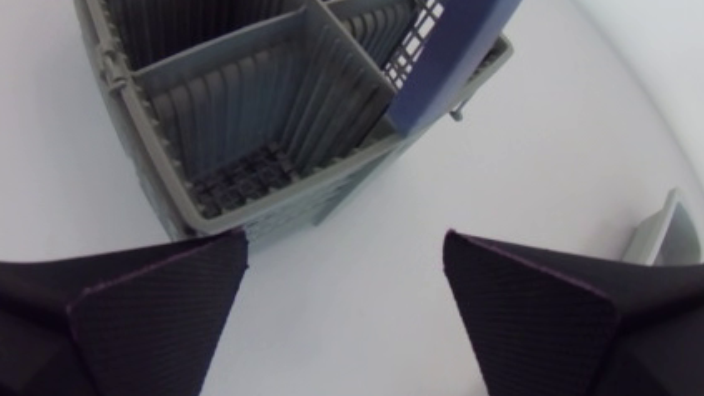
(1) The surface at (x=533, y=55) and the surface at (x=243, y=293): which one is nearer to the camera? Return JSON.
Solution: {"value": "surface at (x=243, y=293)"}
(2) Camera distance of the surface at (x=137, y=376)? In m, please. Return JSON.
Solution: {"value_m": 0.06}
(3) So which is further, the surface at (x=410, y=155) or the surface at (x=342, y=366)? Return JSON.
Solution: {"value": "surface at (x=410, y=155)"}
